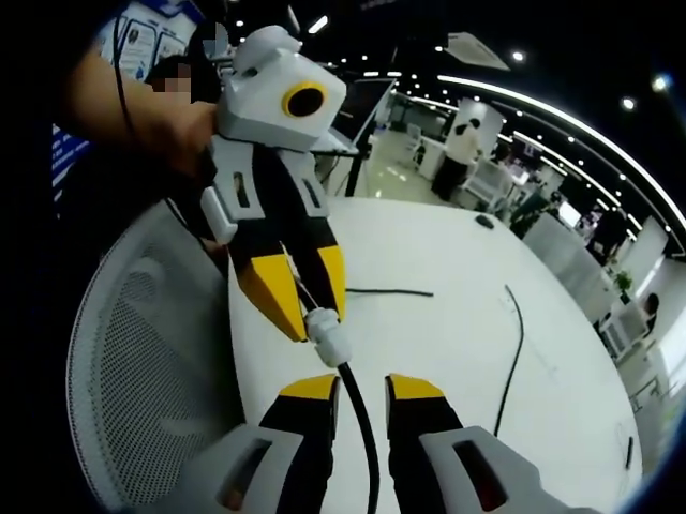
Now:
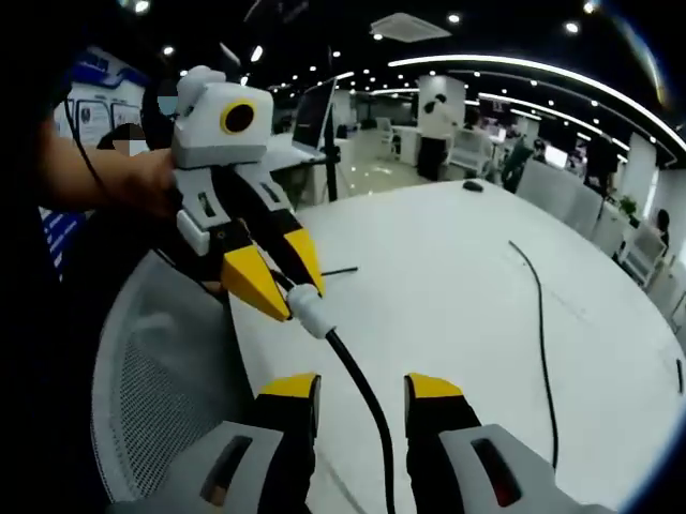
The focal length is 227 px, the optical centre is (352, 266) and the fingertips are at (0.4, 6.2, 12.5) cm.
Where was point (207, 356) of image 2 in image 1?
[195, 323]
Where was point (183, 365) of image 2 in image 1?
[170, 332]
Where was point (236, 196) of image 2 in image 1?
[275, 187]
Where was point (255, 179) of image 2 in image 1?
[298, 172]
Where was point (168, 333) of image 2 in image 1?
[162, 293]
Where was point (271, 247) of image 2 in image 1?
[301, 259]
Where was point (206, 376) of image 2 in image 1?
[191, 347]
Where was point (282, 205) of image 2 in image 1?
[321, 211]
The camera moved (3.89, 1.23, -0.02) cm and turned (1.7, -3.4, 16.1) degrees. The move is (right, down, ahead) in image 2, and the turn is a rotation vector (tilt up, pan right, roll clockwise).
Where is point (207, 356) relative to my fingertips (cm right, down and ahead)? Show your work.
In image 1: (195, 323)
Lens distortion: too large to triangulate
Depth ≈ 25.0 cm
Right of the camera ≈ -20.2 cm
Down from the camera ≈ 12.4 cm
From the fingertips = (right, down, depth) - fingertips = (-20.2, 12.4, 25.0) - (0.4, 6.2, 12.5) = (-20.6, 6.2, 12.5) cm
Between the fingers? no
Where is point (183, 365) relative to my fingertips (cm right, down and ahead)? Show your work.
In image 1: (170, 332)
Lens distortion: too large to triangulate
Depth ≈ 20.2 cm
Right of the camera ≈ -20.8 cm
Down from the camera ≈ 12.2 cm
From the fingertips = (right, down, depth) - fingertips = (-20.8, 12.2, 20.2) - (0.4, 6.2, 12.5) = (-21.2, 6.0, 7.7) cm
Between the fingers? no
